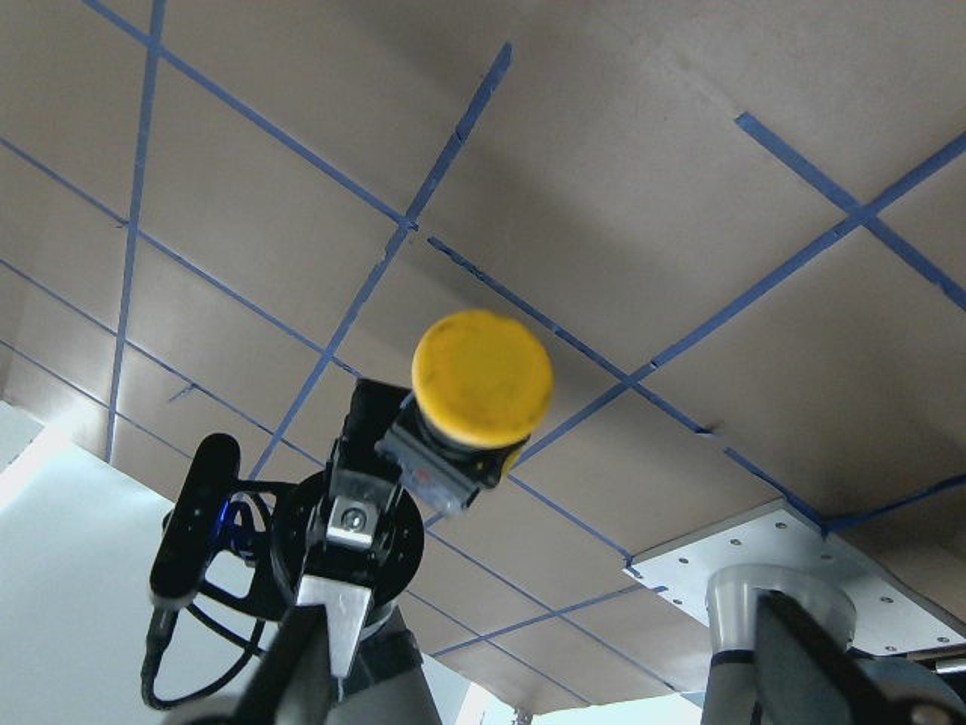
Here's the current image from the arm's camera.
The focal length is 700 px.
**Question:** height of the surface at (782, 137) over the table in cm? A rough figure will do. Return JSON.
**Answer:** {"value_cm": 0}

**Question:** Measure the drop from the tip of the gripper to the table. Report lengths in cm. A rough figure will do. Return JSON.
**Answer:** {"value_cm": 36}

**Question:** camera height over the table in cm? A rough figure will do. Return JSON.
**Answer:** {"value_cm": 42}

